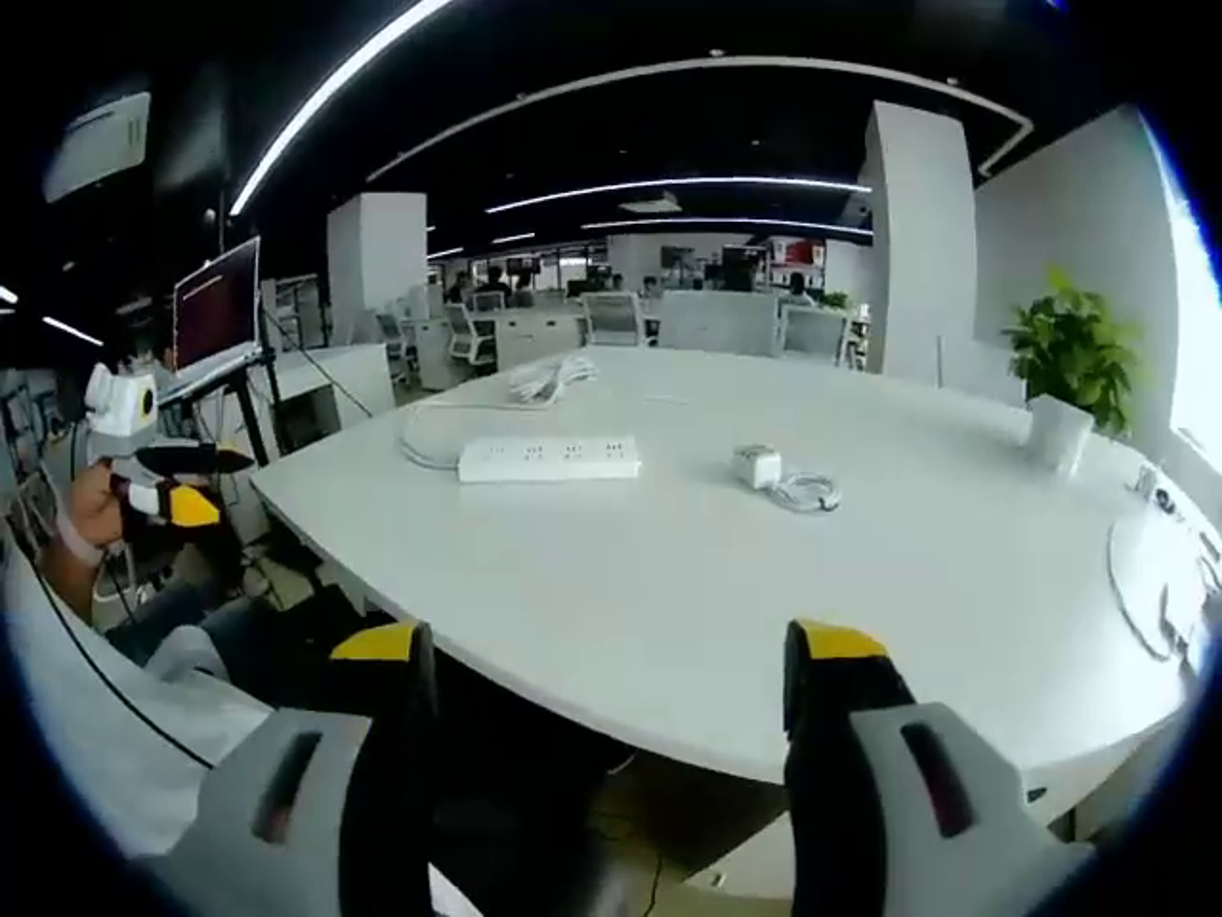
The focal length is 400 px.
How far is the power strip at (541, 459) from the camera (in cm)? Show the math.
Real span ≈ 20.2 cm
Edges: (458, 461), (638, 458)
Span in the image = √((638 − 458)² + (461 − 458)²) = 180 px
Distance from the camera = focal length × real span / span in the image = 400 × 20.2 / 180 = 44.9 cm
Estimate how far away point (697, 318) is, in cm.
144.5
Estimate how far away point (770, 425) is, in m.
0.584
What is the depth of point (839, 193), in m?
3.744
